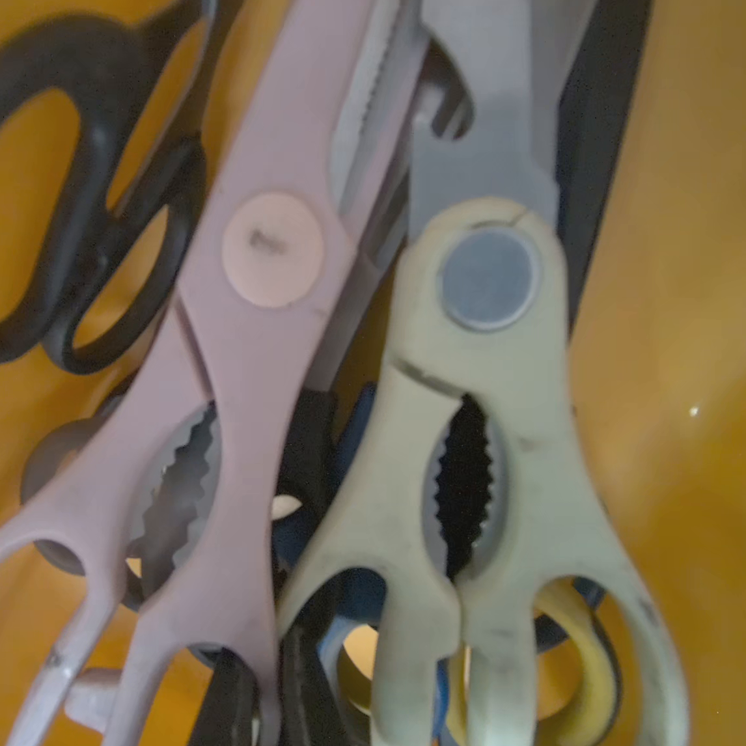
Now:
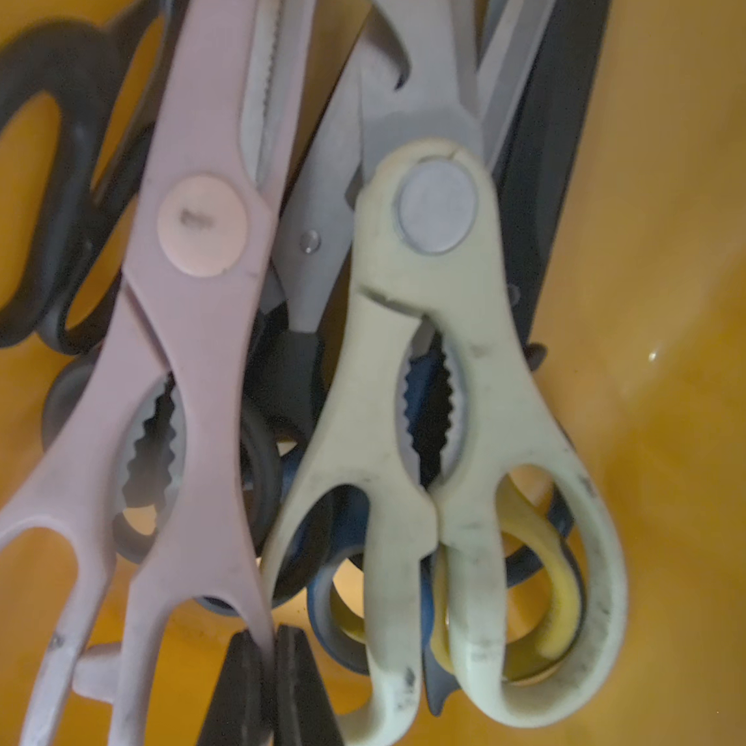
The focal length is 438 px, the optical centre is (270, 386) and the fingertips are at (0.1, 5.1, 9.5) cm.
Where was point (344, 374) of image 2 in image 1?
[368, 451]
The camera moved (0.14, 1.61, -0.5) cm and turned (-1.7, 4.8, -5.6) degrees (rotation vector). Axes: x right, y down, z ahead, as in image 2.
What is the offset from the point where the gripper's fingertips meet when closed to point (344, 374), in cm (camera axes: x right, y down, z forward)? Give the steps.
In image 1: (368, 451)
Lens distortion: small
Without the rotation = (368, 451) rotated by (1.7, -4.8, 5.6) degrees = (324, 444)
Parallax in y = 444 − 374 = 70 px
Pixels from centre = 444 − 386 = 58 px
Depth = (focal length × move down − pixels from centre × move ahead) ÷ parallax = (438 × 1.61 − 58 × (-0.5)) ÷ 70 = (705.18 − (-29)) ÷ 70 = 734.18 ÷ 70 = 10.5 cm
Right of the camera = (x − centre x) × depth ÷ focal length = (344 − 270) × 10.5 ÷ 438 = 1.8 cm
Down from the camera = (y − centre y) × depth ÷ focal length = (374 − 386) × 10.5 ÷ 438 = -0.3 cm
From the fingertips = (right, down, depth) − fingertips = (1.8, -0.3, 10.5) − (0.1, 5.1, 9.5) = (1.7, -5.4, 1.0) cm
Between the fingers? no
